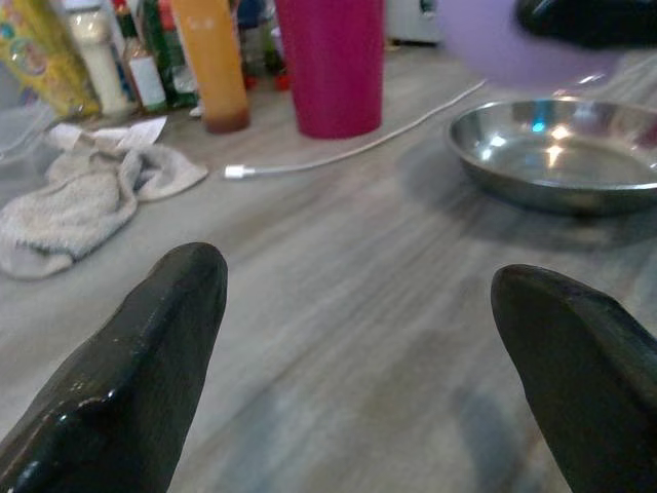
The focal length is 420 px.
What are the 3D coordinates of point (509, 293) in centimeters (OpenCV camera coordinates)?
(4.0, 1.0, 9.3)

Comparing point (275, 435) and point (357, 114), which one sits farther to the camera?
point (357, 114)

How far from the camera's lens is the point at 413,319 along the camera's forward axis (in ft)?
0.620

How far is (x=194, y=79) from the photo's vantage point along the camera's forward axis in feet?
1.338

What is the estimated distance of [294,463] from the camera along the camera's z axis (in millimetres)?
140

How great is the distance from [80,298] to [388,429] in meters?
0.180

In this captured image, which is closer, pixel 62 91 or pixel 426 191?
pixel 426 191

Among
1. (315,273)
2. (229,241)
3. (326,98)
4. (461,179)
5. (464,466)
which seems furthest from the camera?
(326,98)

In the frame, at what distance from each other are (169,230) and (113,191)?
5.7cm

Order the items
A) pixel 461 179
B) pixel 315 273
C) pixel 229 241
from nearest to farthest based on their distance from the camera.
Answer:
pixel 315 273, pixel 229 241, pixel 461 179

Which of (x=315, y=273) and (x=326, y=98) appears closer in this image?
(x=315, y=273)

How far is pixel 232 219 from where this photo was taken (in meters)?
0.284

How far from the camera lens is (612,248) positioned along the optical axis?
219 millimetres

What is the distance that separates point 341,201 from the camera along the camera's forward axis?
291 mm

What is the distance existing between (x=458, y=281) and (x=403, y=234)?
5.1cm

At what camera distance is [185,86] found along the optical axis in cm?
51.4

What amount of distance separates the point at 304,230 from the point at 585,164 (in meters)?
0.200

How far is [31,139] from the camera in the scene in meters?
0.313

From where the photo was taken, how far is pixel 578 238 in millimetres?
227

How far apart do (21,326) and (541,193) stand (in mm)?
292

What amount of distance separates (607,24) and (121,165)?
1.021 feet

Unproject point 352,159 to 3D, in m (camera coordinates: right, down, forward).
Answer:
(0.017, -0.073, 0.350)

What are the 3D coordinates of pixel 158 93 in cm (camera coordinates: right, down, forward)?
(-21.3, -18.8, 50.5)
